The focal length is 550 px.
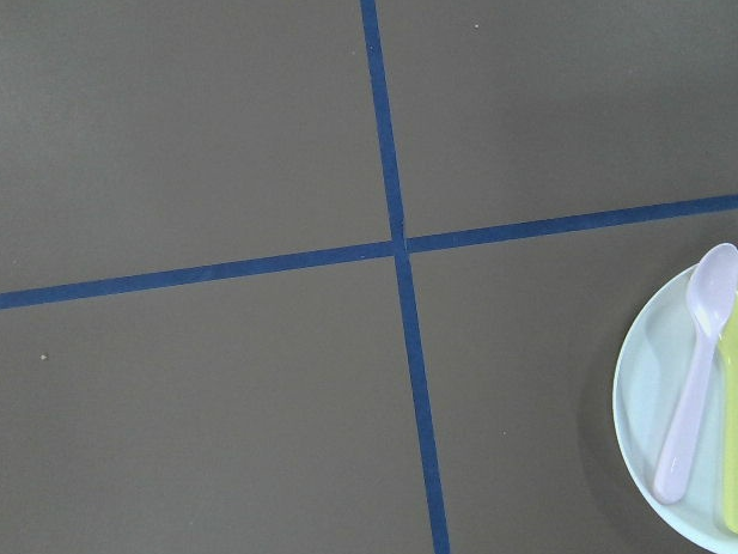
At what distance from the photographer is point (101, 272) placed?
1.163 ft

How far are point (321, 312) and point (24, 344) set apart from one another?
0.188 meters

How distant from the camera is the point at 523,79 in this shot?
1.182ft

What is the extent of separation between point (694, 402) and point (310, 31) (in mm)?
338

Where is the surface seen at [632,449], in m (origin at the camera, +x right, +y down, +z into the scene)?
(0.162, 0.106, 0.340)

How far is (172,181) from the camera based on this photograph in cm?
35.8

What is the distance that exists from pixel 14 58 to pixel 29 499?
283mm

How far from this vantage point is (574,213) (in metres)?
0.355

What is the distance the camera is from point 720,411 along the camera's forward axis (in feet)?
1.123

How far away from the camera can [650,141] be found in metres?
0.357

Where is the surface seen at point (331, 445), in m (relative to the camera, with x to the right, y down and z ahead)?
(-0.023, 0.106, 0.348)

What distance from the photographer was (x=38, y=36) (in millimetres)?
364

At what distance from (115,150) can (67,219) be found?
54mm

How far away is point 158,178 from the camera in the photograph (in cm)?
35.8

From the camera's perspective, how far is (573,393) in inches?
13.79

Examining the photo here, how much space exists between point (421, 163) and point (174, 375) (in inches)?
8.14

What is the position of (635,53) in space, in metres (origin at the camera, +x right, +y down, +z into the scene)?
(0.174, -0.146, 0.360)
